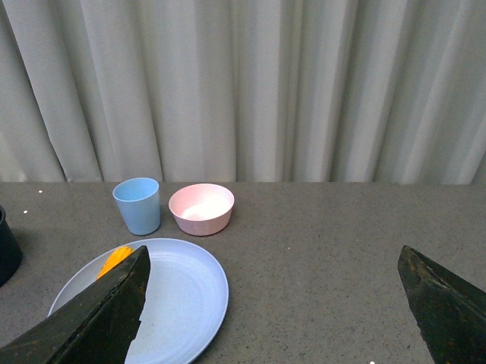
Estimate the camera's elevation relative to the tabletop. 34.8 centimetres
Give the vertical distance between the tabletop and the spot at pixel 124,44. 30.1 centimetres
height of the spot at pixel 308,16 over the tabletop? 34.3 centimetres
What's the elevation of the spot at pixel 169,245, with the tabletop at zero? 2.3 centimetres
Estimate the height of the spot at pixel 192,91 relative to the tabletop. 21.3 centimetres
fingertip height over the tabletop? 27.8 centimetres
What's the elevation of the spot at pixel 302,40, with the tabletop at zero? 30.0 centimetres
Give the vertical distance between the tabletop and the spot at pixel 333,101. 18.8 centimetres
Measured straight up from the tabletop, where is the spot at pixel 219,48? 29.1 centimetres
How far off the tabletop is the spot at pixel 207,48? 29.2 centimetres
